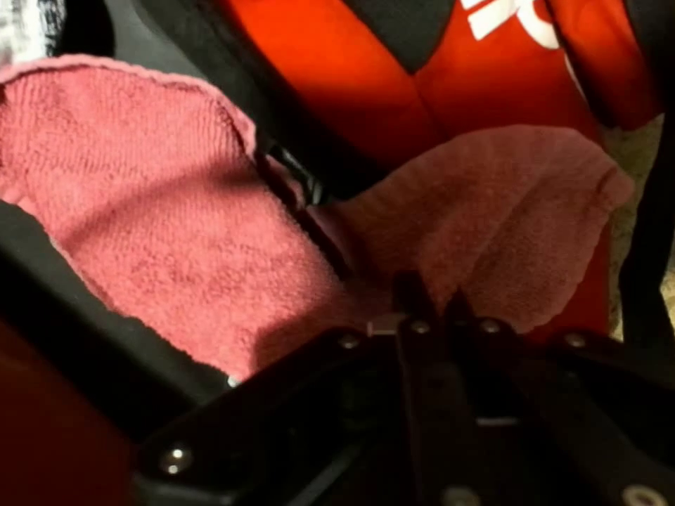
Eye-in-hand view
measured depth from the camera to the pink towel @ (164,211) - 7.2 in
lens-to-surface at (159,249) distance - 7.1 in
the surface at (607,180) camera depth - 7.3 in
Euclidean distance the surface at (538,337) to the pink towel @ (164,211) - 5.8 in
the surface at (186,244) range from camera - 7.1 in
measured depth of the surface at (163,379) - 12.1 in
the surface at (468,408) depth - 3.6 in
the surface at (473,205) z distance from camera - 6.5 in
